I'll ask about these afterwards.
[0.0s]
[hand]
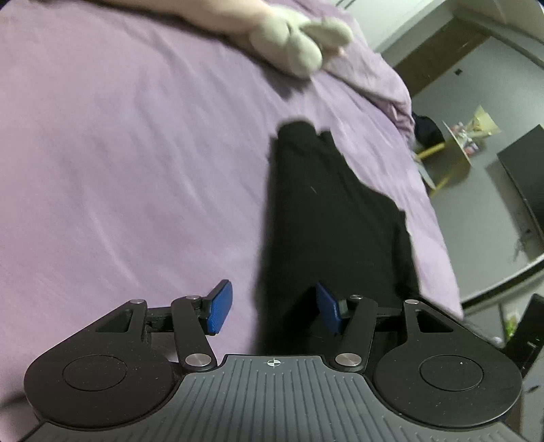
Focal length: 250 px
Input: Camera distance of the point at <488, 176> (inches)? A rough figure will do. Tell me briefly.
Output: About 58 in.
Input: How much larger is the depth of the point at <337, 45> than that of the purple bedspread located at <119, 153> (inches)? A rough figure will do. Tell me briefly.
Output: Estimated 7 in.
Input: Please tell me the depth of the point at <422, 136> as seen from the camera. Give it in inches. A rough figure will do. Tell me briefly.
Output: It's 72 in away.
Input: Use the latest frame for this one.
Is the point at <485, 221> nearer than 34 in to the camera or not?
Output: no
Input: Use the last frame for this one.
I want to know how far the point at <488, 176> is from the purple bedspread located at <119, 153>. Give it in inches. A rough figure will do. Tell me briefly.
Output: It comes to 90 in.
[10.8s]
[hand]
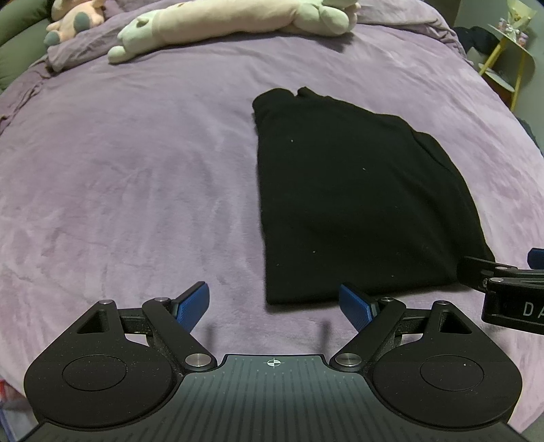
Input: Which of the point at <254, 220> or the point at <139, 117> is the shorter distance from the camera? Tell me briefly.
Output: The point at <254, 220> is closest.
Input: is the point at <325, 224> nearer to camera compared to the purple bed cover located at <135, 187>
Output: yes
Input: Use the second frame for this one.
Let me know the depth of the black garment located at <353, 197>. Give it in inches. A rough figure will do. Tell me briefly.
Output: That's 8 in.
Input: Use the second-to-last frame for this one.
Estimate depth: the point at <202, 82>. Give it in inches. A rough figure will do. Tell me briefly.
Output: Its depth is about 11 in.
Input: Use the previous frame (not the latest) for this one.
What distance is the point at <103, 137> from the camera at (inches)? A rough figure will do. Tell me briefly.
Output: The camera is 7 in from the point at <103, 137>.
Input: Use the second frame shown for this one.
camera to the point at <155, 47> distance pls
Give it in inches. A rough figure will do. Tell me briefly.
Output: Around 19 in.
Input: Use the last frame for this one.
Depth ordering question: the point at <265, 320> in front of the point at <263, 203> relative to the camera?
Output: yes
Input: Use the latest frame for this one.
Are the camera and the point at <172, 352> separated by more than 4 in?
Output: no
